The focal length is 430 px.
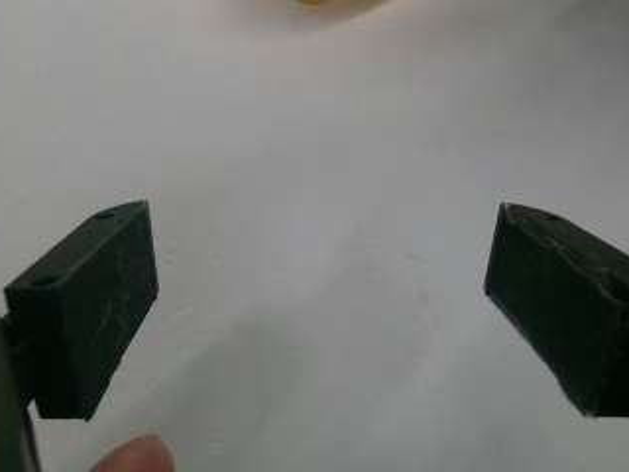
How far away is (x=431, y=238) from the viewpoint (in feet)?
0.571

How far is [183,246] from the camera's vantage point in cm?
15.8

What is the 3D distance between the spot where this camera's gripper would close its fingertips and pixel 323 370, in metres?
0.059

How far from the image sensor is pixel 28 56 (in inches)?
7.92

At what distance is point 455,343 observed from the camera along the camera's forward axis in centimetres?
15.2

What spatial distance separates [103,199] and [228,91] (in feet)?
0.265

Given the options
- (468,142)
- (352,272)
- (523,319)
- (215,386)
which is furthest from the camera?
(468,142)

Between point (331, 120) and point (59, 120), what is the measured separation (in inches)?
4.80

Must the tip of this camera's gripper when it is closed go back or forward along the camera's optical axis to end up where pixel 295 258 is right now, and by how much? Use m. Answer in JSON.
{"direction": "forward", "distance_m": 0.054}

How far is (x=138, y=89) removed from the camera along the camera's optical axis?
198 millimetres

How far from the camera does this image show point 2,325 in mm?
67

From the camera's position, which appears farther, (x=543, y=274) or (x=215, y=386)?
(x=215, y=386)

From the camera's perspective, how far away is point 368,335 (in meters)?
0.149

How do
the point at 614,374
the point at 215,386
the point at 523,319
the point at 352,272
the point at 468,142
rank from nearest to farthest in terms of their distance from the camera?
the point at 614,374, the point at 523,319, the point at 215,386, the point at 352,272, the point at 468,142

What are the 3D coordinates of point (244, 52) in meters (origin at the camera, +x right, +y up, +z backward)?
(-0.037, 0.096, -0.222)

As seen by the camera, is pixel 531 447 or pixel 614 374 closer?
pixel 614 374

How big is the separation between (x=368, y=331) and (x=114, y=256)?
0.308 ft

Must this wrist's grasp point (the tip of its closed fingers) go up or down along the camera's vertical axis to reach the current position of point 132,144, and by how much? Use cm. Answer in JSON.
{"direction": "up", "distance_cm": 3.5}

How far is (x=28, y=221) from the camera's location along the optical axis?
0.156m

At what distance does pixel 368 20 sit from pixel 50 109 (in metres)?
0.177

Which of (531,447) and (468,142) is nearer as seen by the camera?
(531,447)

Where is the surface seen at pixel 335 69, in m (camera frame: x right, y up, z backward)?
(0.011, 0.087, -0.223)

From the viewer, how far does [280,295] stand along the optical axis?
15.3 centimetres

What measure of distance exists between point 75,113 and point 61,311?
15.3 cm

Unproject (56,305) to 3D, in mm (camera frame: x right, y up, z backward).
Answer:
(-41, -11, -66)

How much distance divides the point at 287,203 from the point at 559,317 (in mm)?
113

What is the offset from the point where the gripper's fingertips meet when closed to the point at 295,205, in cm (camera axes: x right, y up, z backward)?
(-0.8, 0.8, -6.6)
